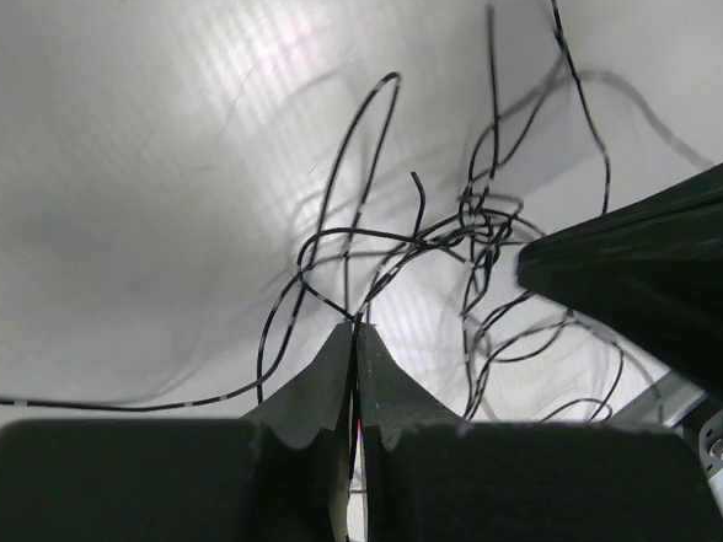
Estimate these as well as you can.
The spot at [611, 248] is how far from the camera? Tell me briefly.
Somewhere near 5.5 in.
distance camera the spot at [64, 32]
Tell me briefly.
I'd estimate 4.3 in.
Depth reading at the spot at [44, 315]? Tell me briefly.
The camera is 5.0 in from the spot at [44, 315].
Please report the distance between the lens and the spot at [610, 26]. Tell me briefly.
It's 6.6 in away.
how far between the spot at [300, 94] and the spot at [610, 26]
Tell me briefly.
Close to 4.5 in.
